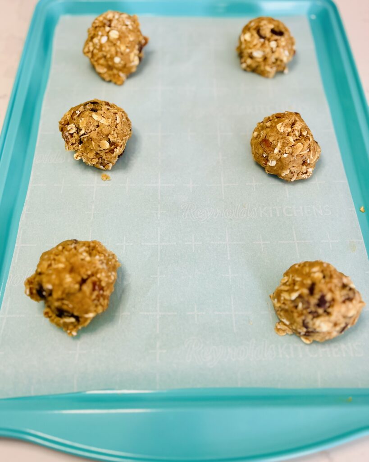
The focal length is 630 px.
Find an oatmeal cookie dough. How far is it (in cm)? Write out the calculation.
Position in the image: (74, 283)
Edges: (48, 317), (102, 244)
Size in pixels = √((102 − 48)² + (317 − 244)²) = 91 px
True size ≈ 5.0 cm
Distance from the camera = focal length × true size ÷ size in pixels = 630 × 5.0 ÷ 91 = 34.6 cm
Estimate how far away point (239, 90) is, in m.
0.46
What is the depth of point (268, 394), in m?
0.35
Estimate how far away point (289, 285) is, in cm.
35.6
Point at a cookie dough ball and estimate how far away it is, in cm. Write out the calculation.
Position in the image: (315, 302)
Edges: (272, 301), (364, 303)
Size in pixels = √((364 − 272)² + (303 − 301)²) = 92 px
True size ≈ 5.1 cm
Distance from the camera = focal length × true size ÷ size in pixels = 630 × 5.1 ÷ 92 = 34.9 cm
